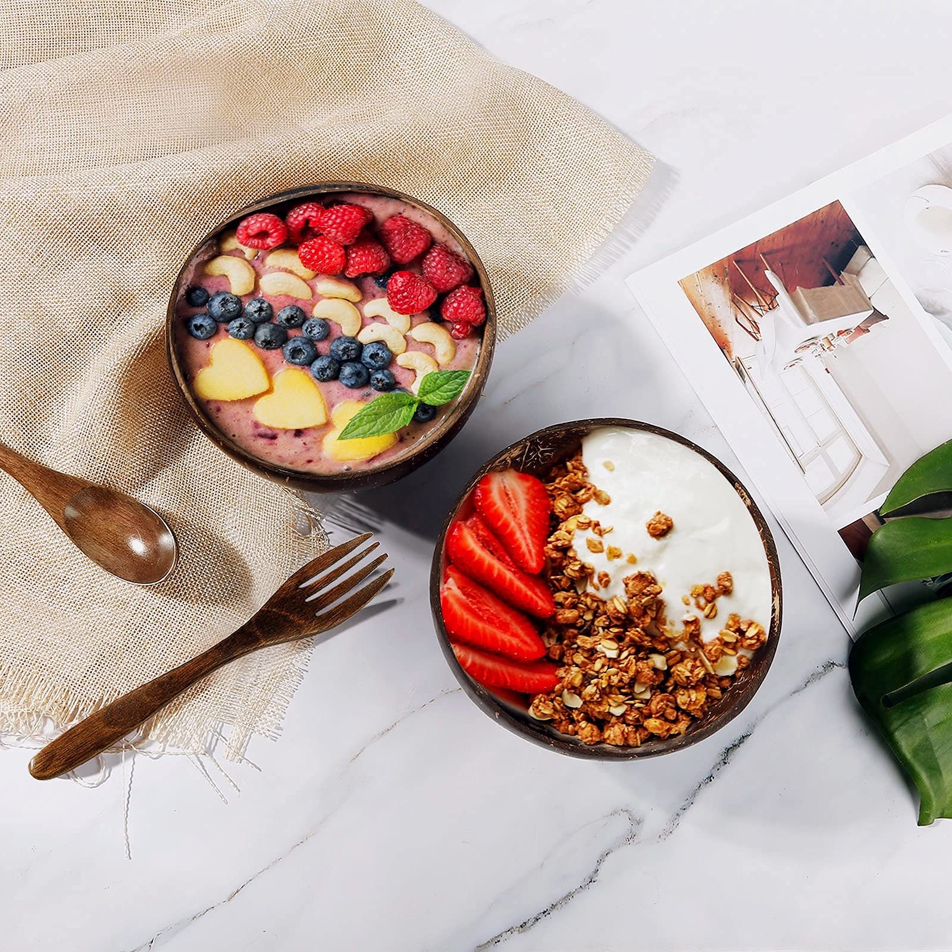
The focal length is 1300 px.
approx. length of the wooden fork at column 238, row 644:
172 millimeters.
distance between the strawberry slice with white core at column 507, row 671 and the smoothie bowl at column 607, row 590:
51 millimeters.
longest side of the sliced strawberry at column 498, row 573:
52 millimeters.
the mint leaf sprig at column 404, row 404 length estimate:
58 millimeters.
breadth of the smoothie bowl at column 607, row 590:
139 millimeters.
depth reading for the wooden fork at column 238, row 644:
545 millimeters.
